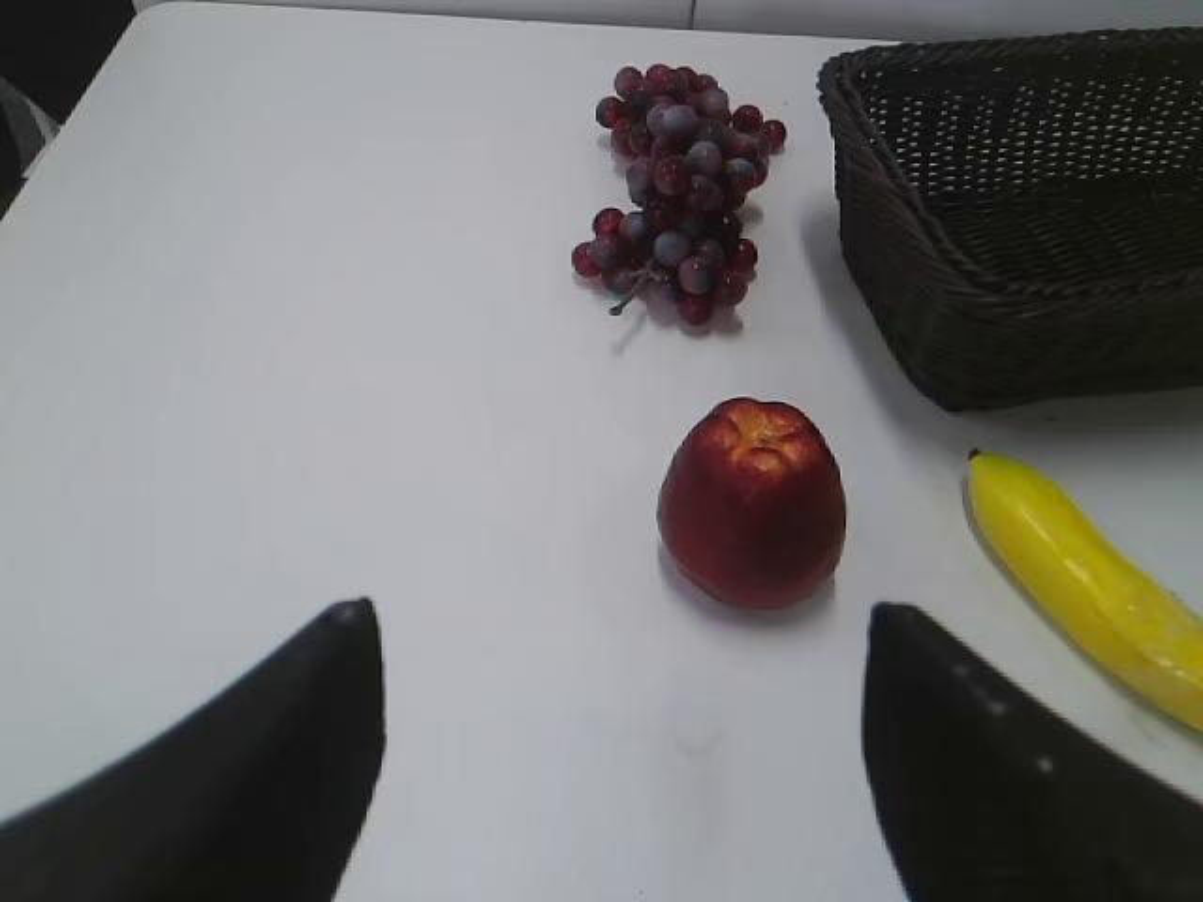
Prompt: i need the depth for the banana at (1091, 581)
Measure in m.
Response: Its depth is about 0.361 m.

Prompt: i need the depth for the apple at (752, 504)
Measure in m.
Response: Its depth is about 0.333 m.

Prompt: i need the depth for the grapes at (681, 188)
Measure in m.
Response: Its depth is about 0.467 m.

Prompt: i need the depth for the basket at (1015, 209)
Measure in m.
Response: Its depth is about 0.543 m.

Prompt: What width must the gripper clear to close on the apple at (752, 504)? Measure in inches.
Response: roughly 2.9 in

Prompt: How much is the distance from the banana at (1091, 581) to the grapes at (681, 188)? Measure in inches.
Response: approx 10.1 in

